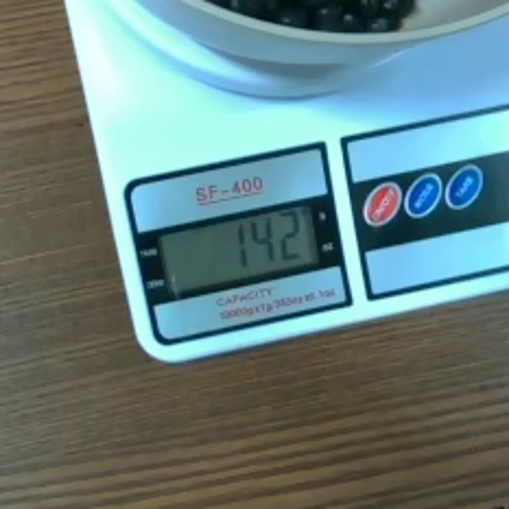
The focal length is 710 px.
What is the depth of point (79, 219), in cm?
25.1
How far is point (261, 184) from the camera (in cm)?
23.4
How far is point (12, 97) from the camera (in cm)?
25.0
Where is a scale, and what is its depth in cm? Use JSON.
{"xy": [339, 208], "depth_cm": 23.7}
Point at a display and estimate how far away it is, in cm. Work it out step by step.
Location: (256, 245)
Opposite edges: (164, 267), (313, 234)
Apparent size = √((313 − 164)² + (267 − 234)²) = 153 px
True size ≈ 5.1 cm
Distance = focal length × true size ÷ apparent size = 710 × 5.1 ÷ 153 = 23.7 cm
